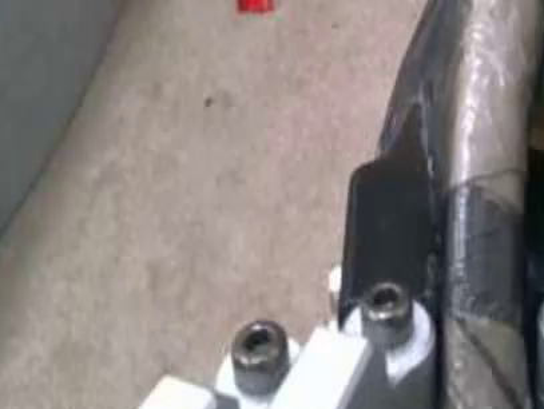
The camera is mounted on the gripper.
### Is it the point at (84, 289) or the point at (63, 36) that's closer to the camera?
the point at (84, 289)

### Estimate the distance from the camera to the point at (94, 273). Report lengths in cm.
around 67.9 cm

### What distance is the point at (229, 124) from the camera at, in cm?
around 74.3 cm

